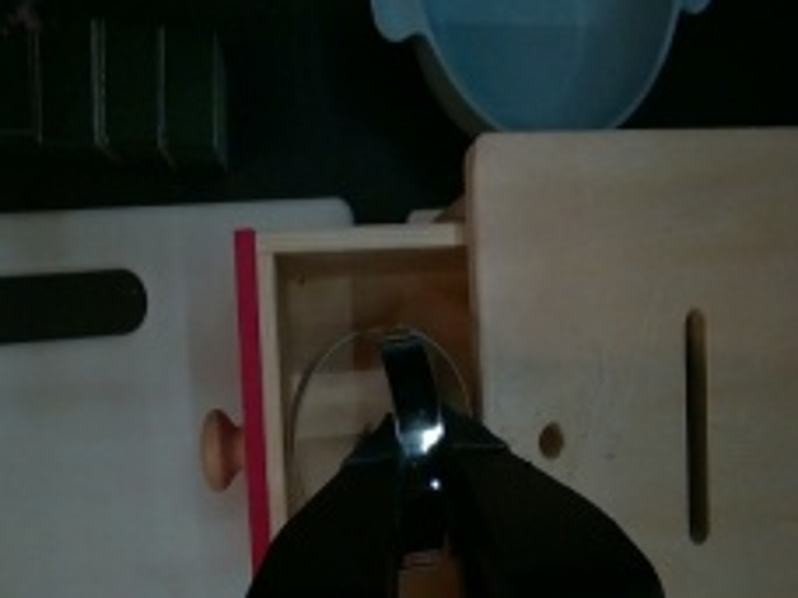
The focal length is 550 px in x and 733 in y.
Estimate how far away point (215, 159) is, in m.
0.24
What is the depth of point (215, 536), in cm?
25.9
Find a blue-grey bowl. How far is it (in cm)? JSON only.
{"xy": [537, 19], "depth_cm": 27.4}
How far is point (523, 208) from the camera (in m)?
0.17
